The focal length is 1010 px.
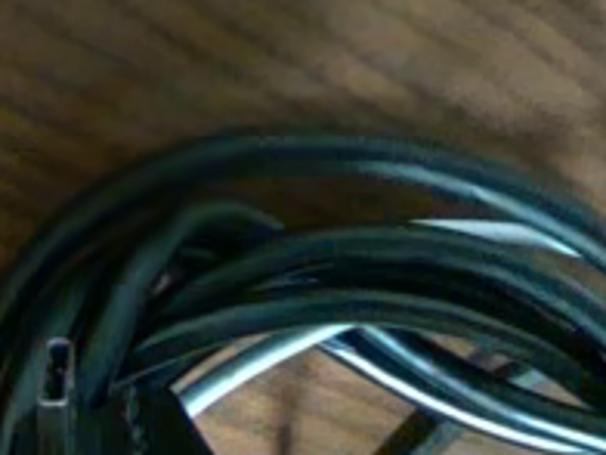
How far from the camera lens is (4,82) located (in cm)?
9.8

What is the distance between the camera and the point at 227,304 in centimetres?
11.4

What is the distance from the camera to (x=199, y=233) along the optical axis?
0.11 m

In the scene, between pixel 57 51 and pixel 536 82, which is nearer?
pixel 57 51

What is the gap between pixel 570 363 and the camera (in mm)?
137

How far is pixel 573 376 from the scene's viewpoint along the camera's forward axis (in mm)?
138

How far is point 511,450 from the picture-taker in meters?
0.17

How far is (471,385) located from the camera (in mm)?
133

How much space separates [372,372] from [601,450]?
0.03 m

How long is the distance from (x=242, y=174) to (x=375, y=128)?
0.02 metres

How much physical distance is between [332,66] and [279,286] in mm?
26

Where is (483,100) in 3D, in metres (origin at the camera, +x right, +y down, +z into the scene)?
(0.021, -0.016, 0.133)

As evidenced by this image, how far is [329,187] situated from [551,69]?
0.03 m

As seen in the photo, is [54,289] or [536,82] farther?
[536,82]

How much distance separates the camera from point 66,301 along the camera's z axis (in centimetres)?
10.8

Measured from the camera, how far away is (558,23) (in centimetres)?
13.3

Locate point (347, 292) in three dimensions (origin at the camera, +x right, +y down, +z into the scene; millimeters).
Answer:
(4, 7, 121)

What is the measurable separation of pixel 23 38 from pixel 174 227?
0.03 m

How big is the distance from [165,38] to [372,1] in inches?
1.00

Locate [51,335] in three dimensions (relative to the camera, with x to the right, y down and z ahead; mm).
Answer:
(-27, 12, 108)
